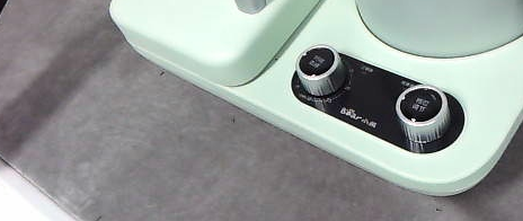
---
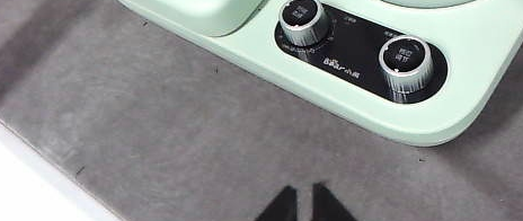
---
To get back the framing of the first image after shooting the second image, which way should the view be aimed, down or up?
Up.
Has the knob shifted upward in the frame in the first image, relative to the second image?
No.
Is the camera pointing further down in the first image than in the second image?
No.
